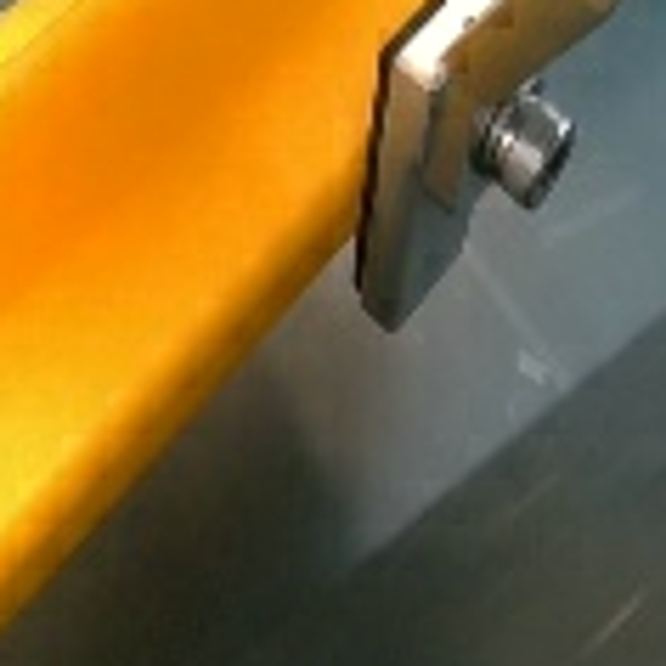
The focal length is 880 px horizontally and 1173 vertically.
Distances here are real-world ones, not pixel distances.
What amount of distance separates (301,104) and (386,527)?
2.62 inches

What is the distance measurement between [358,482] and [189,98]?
71 mm

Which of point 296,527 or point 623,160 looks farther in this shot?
point 623,160

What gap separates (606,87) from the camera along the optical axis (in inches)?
9.10

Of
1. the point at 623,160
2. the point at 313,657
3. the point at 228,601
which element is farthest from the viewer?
the point at 623,160

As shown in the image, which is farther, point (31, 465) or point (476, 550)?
point (476, 550)

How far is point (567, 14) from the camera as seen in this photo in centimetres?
11.3

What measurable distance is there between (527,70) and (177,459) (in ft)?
0.301

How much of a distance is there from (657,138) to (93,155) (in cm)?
15.1

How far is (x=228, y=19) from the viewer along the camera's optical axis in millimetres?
138

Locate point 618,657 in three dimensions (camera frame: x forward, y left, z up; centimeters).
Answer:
(11.8, -3.6, -3.1)

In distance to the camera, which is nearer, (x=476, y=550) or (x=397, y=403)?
(x=476, y=550)

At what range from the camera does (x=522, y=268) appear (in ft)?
0.670

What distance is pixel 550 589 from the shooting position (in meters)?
0.135

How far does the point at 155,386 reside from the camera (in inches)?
4.84

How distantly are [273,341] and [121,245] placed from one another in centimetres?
6.4

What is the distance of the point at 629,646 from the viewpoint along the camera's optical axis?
11.8cm

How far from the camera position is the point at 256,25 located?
0.466 feet

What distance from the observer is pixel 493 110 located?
4.77 inches

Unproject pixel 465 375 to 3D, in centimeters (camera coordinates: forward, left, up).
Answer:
(19.1, -2.7, -0.7)

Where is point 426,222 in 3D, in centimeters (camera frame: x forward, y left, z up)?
(13.3, -1.3, 1.2)

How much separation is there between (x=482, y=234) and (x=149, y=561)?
0.310ft

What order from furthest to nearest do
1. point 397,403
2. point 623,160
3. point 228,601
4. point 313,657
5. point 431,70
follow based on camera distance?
point 623,160, point 397,403, point 228,601, point 313,657, point 431,70
